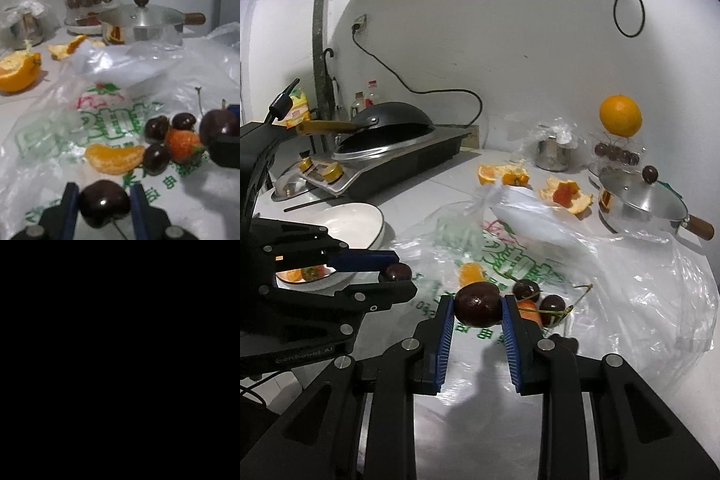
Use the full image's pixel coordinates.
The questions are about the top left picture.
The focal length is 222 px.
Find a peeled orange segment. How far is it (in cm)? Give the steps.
Location: (115, 159)
Edges: (85, 159), (142, 160)
Size in pixels = √((142 - 85)² + (160 - 159)²) = 57 px
Physical size ≈ 5.4 cm
Depth = focal length × physical size / size in pixels = 222 × 5.4 / 57 = 21.0 cm
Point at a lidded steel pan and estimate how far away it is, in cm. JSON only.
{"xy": [142, 27], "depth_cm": 32.7}
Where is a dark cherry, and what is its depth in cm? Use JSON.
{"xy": [105, 204], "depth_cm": 10.9}
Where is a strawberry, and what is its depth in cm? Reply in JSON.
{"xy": [184, 144], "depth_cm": 18.8}
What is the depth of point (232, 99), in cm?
21.5
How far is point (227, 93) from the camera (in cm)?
21.3
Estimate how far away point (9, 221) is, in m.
0.163
